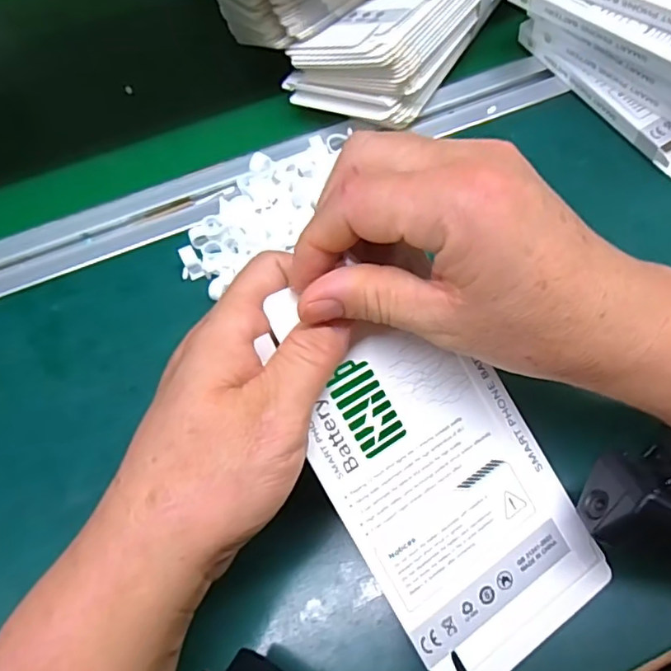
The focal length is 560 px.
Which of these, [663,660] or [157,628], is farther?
[663,660]

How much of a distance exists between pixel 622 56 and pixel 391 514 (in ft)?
0.931

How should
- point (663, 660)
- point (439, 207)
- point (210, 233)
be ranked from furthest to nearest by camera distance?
point (210, 233), point (663, 660), point (439, 207)

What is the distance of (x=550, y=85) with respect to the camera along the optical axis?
36.1 centimetres

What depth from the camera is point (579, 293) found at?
17.1 cm

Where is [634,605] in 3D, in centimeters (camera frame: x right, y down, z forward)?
(12.9, 11.6, 22.6)

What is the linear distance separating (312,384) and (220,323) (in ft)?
0.128

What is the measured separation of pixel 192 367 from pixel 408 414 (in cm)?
8.7

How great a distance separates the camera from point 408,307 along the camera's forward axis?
192 mm

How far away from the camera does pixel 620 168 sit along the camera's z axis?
32.3 centimetres

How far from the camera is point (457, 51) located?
0.354 m

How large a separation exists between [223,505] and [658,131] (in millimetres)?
314

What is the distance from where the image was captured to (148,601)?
175 millimetres

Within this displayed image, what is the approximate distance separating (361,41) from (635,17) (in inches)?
5.97

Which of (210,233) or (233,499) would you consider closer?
(233,499)

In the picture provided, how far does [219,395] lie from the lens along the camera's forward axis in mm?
183

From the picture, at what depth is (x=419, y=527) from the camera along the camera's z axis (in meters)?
0.218

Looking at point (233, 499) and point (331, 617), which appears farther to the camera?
point (331, 617)

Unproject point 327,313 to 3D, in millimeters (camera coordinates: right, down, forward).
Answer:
(-2, -7, 198)

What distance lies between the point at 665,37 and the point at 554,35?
0.074 meters

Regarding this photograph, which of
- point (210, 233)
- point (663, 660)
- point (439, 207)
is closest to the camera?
point (439, 207)

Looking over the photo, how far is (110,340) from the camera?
317 millimetres

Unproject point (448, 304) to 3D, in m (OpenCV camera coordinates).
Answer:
(0.038, -0.010, 0.184)
